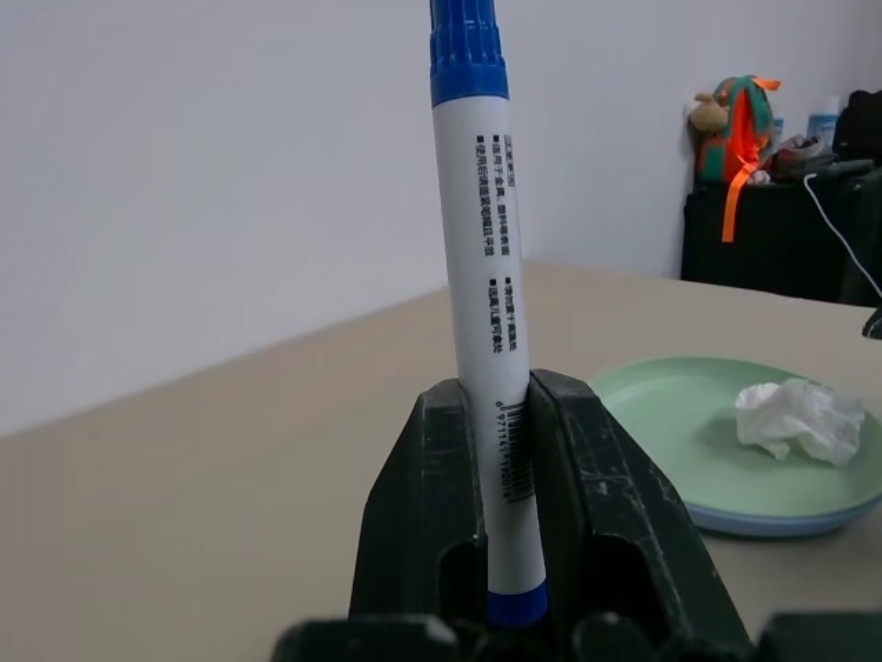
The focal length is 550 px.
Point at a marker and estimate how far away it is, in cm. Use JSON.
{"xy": [483, 302], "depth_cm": 9.0}
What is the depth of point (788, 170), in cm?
105.3
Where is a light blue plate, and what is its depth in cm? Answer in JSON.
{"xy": [773, 519], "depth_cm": 28.2}
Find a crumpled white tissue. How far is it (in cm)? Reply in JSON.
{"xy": [798, 418], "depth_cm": 32.8}
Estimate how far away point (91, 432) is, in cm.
47.1
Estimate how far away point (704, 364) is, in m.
0.462
